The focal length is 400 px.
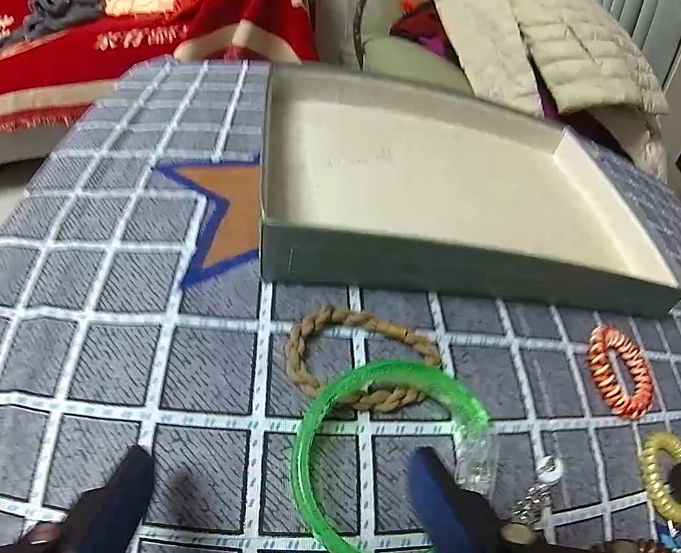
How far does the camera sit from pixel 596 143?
656 mm

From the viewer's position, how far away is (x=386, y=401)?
0.145 metres

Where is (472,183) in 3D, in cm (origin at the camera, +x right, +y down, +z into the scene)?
(9.4, -6.7, 27.2)

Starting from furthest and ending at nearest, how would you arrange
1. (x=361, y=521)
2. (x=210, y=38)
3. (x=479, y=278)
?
(x=210, y=38) > (x=479, y=278) > (x=361, y=521)

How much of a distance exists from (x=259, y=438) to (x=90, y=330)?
85 mm

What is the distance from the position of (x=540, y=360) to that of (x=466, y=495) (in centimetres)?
12.0

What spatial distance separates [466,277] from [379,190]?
0.270 ft

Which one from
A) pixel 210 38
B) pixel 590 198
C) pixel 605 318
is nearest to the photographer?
pixel 605 318

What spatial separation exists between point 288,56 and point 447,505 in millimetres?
880

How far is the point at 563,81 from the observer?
0.556m

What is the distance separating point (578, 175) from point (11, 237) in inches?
17.39

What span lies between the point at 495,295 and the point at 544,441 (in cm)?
7.7

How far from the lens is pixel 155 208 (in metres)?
0.199

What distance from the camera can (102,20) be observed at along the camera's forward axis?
833 mm

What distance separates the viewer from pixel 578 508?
13.1cm

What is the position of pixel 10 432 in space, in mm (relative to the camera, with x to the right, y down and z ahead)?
(-123, 54, 106)

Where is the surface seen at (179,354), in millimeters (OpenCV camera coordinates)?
(-62, 29, 144)

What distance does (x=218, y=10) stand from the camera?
67.8 cm

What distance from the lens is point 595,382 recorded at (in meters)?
0.178

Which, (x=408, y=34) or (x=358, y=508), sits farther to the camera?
(x=408, y=34)

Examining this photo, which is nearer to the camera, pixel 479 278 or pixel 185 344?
pixel 185 344

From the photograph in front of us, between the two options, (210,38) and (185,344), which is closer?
(185,344)

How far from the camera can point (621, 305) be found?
214 mm
